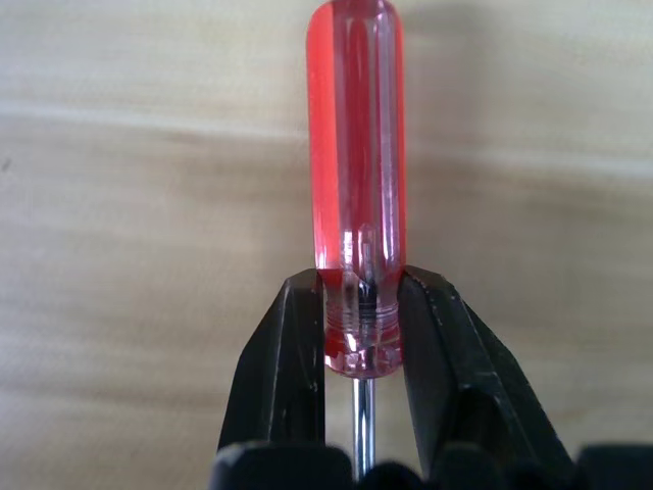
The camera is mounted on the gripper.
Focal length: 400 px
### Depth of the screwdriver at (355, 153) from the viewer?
approximately 92 millimetres

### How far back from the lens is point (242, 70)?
approximately 114 millimetres

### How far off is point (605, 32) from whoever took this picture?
approximately 115 millimetres

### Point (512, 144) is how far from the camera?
approximately 116 millimetres

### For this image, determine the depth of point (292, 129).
approximately 114 millimetres

